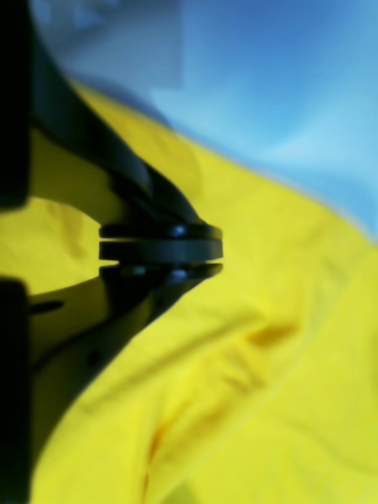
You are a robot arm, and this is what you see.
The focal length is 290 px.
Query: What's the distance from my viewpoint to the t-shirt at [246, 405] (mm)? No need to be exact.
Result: roughly 187mm
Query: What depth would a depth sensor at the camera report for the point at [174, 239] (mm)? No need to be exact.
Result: roughly 96mm
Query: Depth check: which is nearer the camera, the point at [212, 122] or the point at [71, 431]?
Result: the point at [212, 122]
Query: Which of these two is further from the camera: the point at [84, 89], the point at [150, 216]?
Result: the point at [84, 89]
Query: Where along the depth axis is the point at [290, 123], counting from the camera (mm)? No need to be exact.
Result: roughly 169mm
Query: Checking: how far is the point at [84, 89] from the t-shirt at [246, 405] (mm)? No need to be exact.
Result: roughly 222mm
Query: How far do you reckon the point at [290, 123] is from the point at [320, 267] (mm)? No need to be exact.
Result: roughly 90mm
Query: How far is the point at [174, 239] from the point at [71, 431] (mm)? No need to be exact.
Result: roughly 182mm
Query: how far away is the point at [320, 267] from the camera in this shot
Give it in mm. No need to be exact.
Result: roughly 180mm
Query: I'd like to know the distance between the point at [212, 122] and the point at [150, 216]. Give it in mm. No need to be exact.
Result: roughly 108mm
